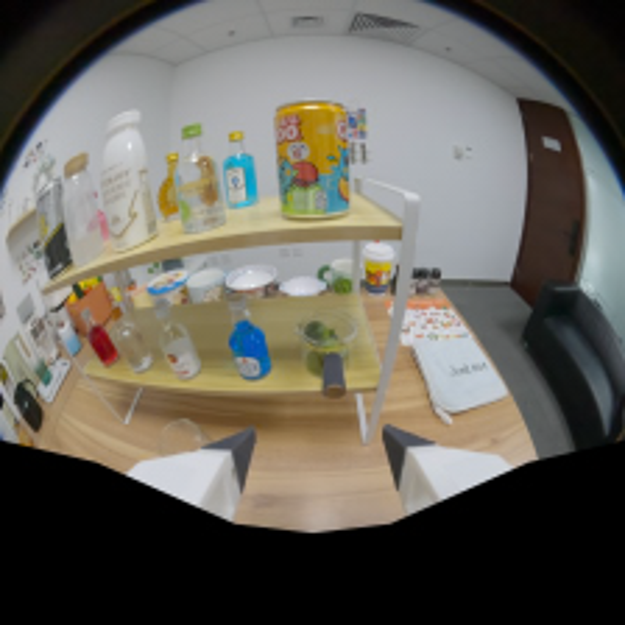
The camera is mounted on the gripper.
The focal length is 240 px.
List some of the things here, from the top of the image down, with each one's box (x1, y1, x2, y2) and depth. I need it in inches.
- yellow drink can: [273, 100, 349, 218], 5.1 in
- clear glass bottle: [176, 123, 226, 234], 6.0 in
- blue glass bottle: [223, 131, 257, 209], 9.0 in
- yellow glass bottle: [159, 153, 179, 220], 10.0 in
- two-tier wooden shelf: [42, 193, 407, 396], 6.7 in
- green mug: [318, 259, 352, 293], 26.1 in
- white bowl: [226, 265, 276, 296], 27.4 in
- white bowl: [279, 276, 326, 296], 27.8 in
- blue glass bottle: [229, 296, 271, 379], 9.4 in
- clear glass bottle: [153, 299, 201, 379], 9.5 in
- clear glass bottle: [112, 304, 153, 374], 9.6 in
- glass pot with handle: [296, 310, 357, 399], 10.8 in
- white drawstring bag: [413, 335, 508, 424], 16.1 in

